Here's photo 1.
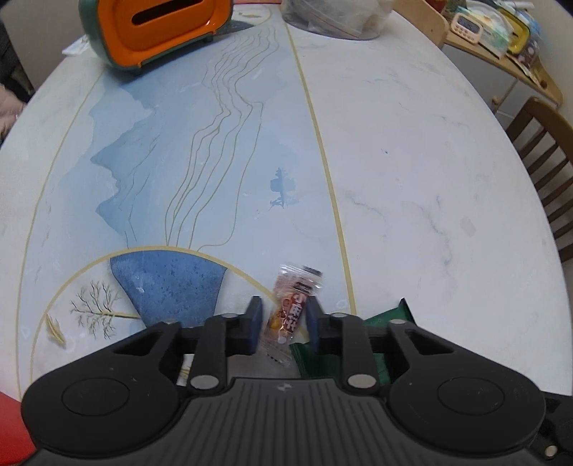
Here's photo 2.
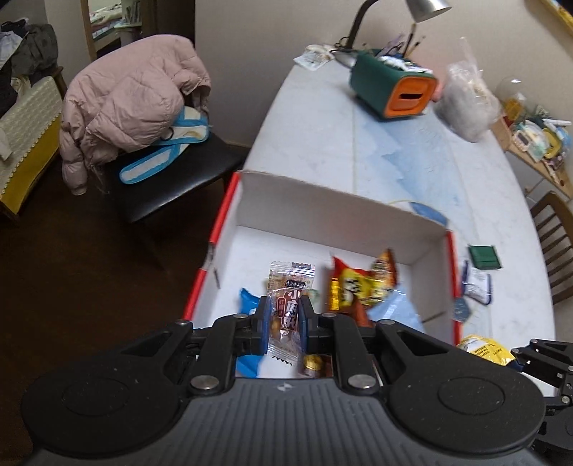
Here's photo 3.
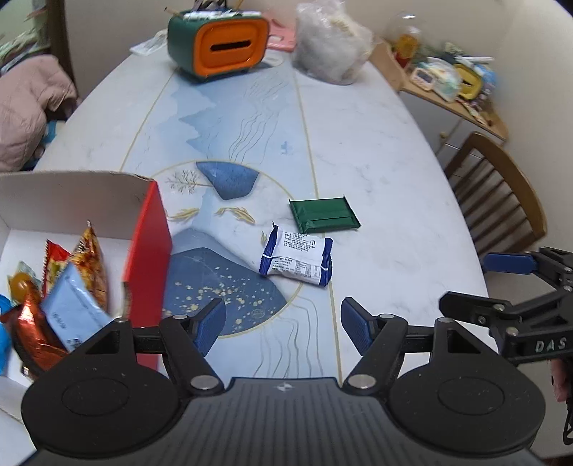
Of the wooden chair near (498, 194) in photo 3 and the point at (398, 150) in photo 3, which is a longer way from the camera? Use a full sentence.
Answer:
Comparing the point at (398, 150) in photo 3 and the wooden chair near (498, 194) in photo 3, the more distant object is the wooden chair near (498, 194) in photo 3.
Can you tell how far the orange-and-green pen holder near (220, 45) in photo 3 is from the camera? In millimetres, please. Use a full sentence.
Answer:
The orange-and-green pen holder near (220, 45) in photo 3 has a depth from the camera of 432 mm.
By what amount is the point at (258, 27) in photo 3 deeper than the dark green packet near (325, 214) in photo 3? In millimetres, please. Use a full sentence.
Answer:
Measured from the camera, the point at (258, 27) in photo 3 sits behind the dark green packet near (325, 214) in photo 3 by 90 mm.
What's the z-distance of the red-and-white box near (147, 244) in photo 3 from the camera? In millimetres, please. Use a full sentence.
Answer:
Seen from the camera, the red-and-white box near (147, 244) in photo 3 lies at a depth of 197 mm.
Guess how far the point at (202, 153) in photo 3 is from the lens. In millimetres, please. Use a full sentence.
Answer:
Measured from the camera, the point at (202, 153) in photo 3 is 377 mm away.
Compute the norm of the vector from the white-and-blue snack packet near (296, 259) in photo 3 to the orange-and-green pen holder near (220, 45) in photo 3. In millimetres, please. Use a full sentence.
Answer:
The distance of the white-and-blue snack packet near (296, 259) in photo 3 from the orange-and-green pen holder near (220, 45) in photo 3 is about 461 mm.
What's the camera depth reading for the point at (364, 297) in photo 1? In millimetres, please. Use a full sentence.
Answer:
The distance from the camera to the point at (364, 297) in photo 1 comes out to 178 mm.
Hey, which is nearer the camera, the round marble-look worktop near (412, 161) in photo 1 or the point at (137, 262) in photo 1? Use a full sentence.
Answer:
From the camera's viewpoint, the closer of the round marble-look worktop near (412, 161) in photo 1 and the point at (137, 262) in photo 1 is the point at (137, 262) in photo 1.
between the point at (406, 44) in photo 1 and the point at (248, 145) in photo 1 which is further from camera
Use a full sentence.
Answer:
As for the point at (406, 44) in photo 1 and the point at (248, 145) in photo 1, the farther away is the point at (406, 44) in photo 1.
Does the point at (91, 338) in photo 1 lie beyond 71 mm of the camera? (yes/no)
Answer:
Yes.
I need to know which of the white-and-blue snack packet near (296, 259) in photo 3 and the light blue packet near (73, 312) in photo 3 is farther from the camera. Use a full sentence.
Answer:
Checking the white-and-blue snack packet near (296, 259) in photo 3 against the light blue packet near (73, 312) in photo 3, the farther from the camera turns out to be the white-and-blue snack packet.
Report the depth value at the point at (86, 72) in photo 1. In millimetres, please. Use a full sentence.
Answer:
The point at (86, 72) in photo 1 sits 283 mm from the camera.
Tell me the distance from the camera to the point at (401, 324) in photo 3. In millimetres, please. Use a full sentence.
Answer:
The point at (401, 324) in photo 3 lies at roughly 91 mm from the camera.
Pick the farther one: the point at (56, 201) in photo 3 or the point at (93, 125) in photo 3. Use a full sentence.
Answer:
Between the point at (56, 201) in photo 3 and the point at (93, 125) in photo 3, the greater distance from the camera belongs to the point at (93, 125) in photo 3.
